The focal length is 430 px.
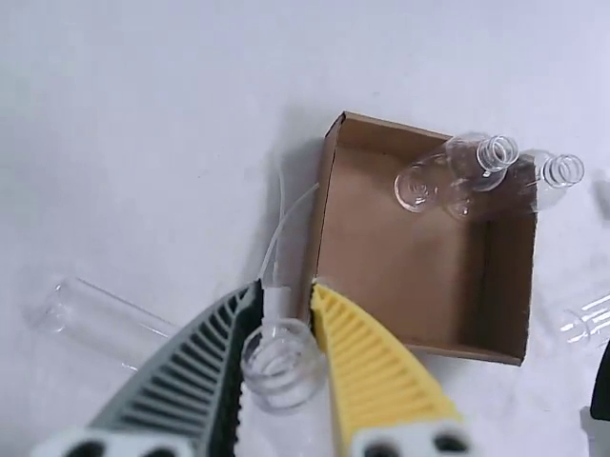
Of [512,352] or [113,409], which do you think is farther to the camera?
[512,352]

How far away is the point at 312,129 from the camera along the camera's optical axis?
13.15 inches

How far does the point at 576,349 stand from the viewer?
386 millimetres

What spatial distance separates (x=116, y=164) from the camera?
297mm

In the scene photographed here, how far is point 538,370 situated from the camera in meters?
0.376

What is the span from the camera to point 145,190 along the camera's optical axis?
0.300 metres

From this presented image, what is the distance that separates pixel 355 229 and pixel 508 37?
0.250 meters

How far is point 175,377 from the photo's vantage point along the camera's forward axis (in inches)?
3.64

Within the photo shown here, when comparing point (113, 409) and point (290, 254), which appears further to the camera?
point (290, 254)

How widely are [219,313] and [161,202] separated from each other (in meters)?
0.204

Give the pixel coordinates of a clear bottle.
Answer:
[278, 366]

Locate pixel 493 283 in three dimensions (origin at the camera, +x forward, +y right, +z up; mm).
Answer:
(350, 159, -48)

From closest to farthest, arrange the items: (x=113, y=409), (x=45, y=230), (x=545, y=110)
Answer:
(x=113, y=409) < (x=45, y=230) < (x=545, y=110)

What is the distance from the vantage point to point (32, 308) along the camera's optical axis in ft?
0.930

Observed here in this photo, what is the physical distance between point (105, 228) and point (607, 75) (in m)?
0.488

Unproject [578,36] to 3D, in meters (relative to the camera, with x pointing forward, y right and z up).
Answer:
(0.433, 0.283, 0.188)

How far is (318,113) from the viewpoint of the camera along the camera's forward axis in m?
0.337

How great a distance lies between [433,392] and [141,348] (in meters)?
0.250
